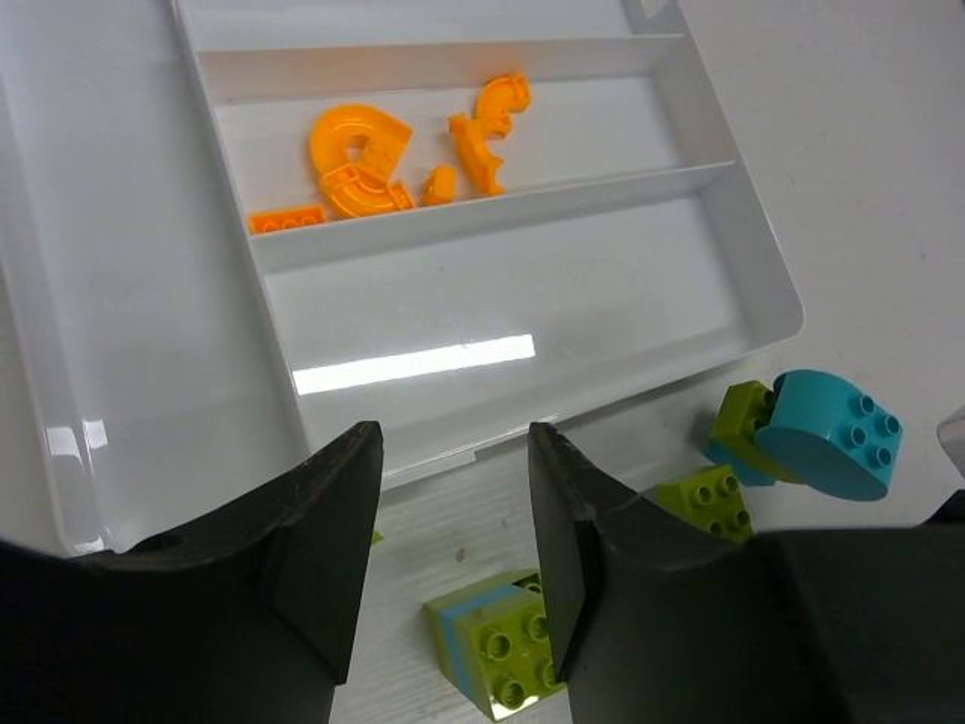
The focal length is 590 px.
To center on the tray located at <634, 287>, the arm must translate right.
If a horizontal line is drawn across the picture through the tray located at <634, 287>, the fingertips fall below it.
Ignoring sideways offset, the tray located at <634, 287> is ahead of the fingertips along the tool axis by 15 cm.
